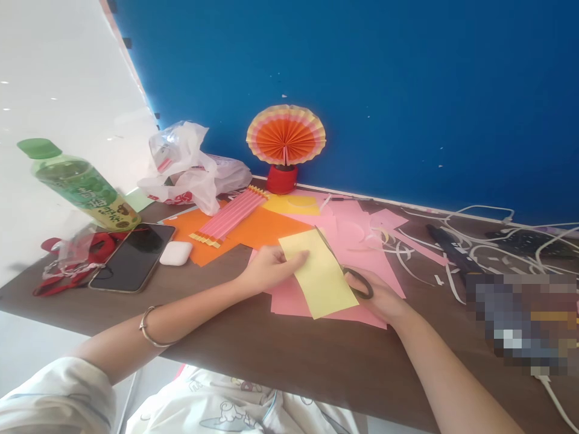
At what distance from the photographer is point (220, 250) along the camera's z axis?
0.343 metres

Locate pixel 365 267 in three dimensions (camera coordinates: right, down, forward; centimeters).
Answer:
(13.8, 12.3, 37.8)

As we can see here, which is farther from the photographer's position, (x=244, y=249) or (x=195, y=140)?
(x=244, y=249)

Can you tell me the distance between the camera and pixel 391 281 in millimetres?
368

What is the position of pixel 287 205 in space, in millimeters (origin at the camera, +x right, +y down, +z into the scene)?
(-7, -36, 457)

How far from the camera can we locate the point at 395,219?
495 mm

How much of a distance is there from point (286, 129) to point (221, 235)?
280 millimetres

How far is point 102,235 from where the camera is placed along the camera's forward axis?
0.986 feet

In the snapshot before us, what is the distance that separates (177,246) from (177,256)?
2.4 centimetres

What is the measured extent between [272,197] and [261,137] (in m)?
0.179

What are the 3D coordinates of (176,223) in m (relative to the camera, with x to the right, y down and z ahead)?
(-0.231, 0.018, 0.365)

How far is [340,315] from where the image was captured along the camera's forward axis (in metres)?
0.270

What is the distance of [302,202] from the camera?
47.6 cm

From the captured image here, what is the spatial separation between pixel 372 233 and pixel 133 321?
1.451ft

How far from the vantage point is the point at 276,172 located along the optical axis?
441 mm

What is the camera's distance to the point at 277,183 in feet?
1.513

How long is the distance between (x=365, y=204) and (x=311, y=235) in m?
0.287

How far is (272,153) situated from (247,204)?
0.496 ft

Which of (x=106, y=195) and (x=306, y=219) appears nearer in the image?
(x=106, y=195)

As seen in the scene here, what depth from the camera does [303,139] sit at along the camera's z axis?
1.168 ft
